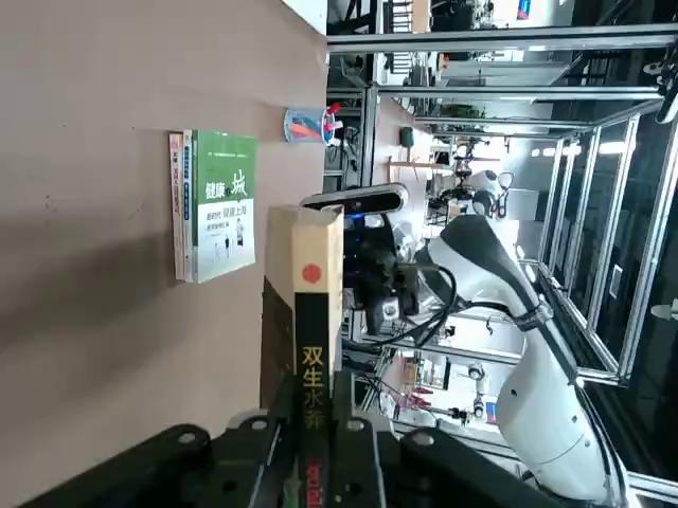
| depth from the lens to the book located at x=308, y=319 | 125 mm |
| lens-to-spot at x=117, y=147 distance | 527 mm |
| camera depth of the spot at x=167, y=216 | 633 mm |
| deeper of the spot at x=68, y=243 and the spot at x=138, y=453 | the spot at x=68, y=243 |
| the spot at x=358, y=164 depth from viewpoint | 1901 mm |
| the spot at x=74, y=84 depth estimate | 461 mm |
